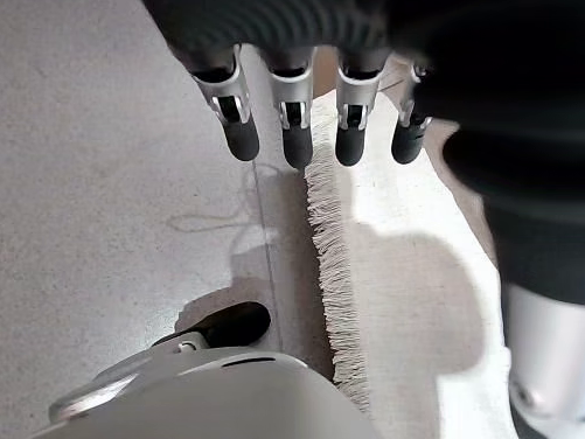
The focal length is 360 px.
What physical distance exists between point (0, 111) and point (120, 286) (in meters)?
0.33

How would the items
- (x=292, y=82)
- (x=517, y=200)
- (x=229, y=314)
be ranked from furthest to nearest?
(x=229, y=314) → (x=292, y=82) → (x=517, y=200)

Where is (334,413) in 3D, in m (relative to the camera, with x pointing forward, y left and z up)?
(0.165, -0.020, -0.092)

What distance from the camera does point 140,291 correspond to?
570mm

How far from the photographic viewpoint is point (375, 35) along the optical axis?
0.07 m

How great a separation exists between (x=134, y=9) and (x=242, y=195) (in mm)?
365

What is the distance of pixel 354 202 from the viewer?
422 millimetres

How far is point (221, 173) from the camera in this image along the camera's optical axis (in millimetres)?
616

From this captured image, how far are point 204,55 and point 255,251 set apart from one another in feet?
1.65

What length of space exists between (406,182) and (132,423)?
342mm

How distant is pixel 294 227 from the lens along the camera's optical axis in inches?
23.51

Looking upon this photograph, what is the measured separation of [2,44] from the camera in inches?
24.44

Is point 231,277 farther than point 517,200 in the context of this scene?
Yes

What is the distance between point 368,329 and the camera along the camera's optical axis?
1.239ft

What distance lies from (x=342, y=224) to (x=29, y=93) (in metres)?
0.55

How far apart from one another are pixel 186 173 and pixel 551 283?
1.942 feet

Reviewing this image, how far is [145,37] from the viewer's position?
655 millimetres

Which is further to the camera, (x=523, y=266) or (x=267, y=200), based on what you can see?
(x=267, y=200)

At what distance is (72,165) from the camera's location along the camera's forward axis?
0.60 m

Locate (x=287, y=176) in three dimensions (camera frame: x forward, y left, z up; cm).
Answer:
(60.9, 0.7, 6.9)

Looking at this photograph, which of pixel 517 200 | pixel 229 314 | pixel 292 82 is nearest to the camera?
pixel 517 200

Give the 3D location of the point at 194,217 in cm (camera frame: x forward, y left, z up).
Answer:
(60.0, 15.9, 0.2)

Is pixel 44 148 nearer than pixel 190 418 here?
No
